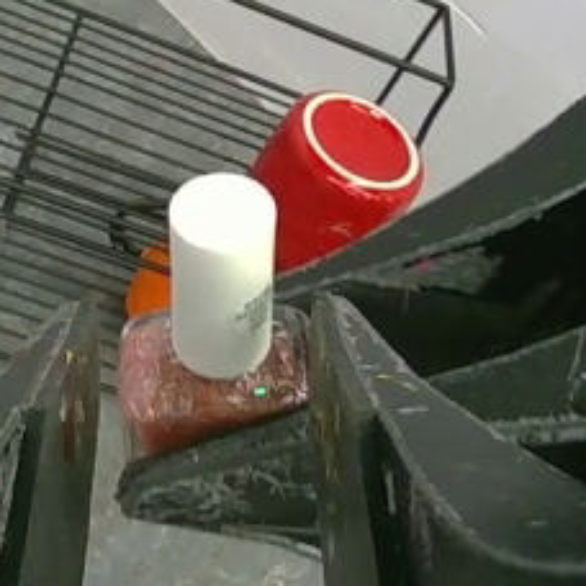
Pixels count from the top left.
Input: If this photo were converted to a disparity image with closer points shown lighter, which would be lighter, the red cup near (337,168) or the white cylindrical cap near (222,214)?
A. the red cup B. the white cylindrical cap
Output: B
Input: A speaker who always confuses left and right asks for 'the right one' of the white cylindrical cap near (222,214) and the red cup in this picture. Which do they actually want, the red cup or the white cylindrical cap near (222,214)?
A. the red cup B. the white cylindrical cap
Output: B
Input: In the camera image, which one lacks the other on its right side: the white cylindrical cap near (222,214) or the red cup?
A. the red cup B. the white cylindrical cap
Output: A
